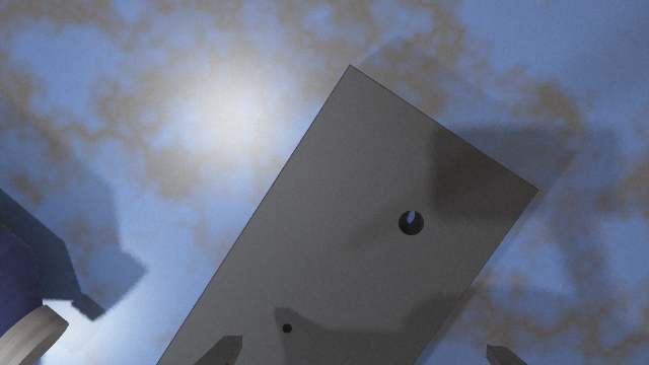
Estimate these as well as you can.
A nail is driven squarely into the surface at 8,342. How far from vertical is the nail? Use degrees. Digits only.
22
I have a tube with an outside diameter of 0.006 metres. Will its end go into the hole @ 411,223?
Yes
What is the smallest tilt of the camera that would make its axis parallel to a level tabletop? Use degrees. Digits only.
84
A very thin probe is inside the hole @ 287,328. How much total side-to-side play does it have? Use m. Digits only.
0.004
